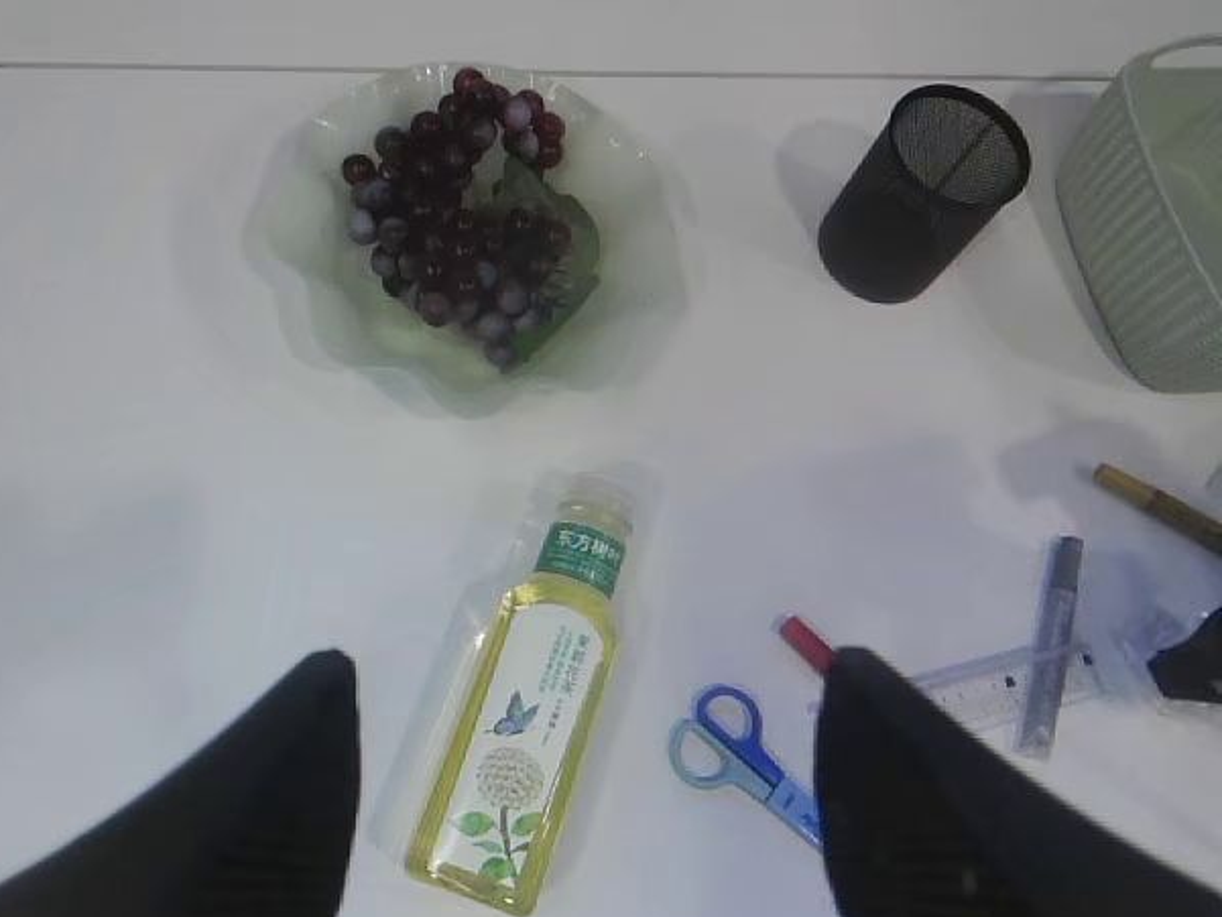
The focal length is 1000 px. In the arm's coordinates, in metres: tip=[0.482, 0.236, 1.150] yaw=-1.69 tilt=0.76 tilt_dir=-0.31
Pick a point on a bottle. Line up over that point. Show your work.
Bottle: at (486, 832)
Spot straight below the gripper: (439, 814)
Offset right in the image ~ 0.020 m
Offset up in the image ~ -0.007 m
Image right, in the arm's axes = (cos(yaw), sin(yaw)) = (cos(-1.69), sin(-1.69)) = (-0.119, -0.993)
Image up, in the arm's axes = (-sin(yaw), cos(yaw)) = (0.993, -0.119)
Move = offset right * image right + offset up * image up = 0.020 * (-0.119, -0.993) + (-0.007) * (0.993, -0.119) = (-0.009, -0.019) m
Target = tip + move = (0.482, 0.236) + (-0.009, -0.019) = (0.473, 0.217) m
Length of the move = sqrt((-0.009)**2 + (-0.019)**2) = 0.021 m
Lined up already (within 0.02 m)? 0.021 >= 0.02, so no
